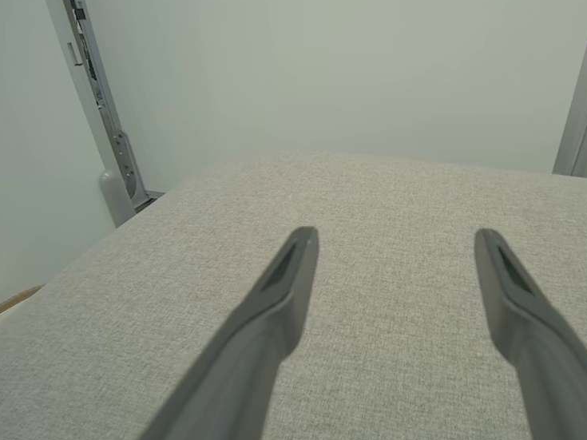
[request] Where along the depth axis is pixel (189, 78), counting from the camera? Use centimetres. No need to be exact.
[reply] 86 centimetres
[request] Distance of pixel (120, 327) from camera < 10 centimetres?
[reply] No
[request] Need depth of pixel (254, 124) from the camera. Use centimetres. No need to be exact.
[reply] 86 centimetres
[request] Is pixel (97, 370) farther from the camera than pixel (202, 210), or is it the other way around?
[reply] Pixel (202, 210)
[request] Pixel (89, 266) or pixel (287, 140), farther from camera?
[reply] Pixel (287, 140)
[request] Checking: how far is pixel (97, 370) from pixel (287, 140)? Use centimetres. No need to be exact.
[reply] 66 centimetres
